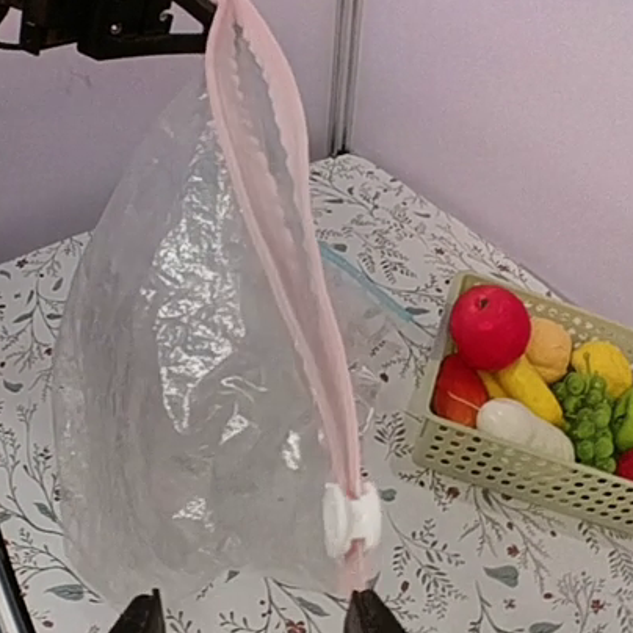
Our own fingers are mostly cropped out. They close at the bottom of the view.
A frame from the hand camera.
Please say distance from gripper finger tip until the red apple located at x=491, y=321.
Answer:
39.4 cm
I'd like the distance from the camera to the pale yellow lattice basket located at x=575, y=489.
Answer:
38.6 cm
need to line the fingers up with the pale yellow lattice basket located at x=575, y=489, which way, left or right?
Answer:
Right
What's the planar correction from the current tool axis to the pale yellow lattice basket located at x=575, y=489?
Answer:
Right by 27.9 cm, down by 19.1 cm
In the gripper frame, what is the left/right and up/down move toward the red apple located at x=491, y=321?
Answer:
Right by 20.6 cm, down by 7.7 cm
